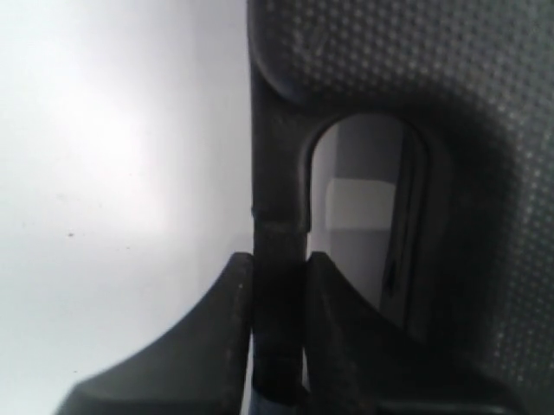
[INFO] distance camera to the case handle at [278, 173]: 4.0 in
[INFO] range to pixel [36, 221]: 5.6 in
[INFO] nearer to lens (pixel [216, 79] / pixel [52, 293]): Pixel [216, 79]
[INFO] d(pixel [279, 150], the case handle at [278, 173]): 0.2 in
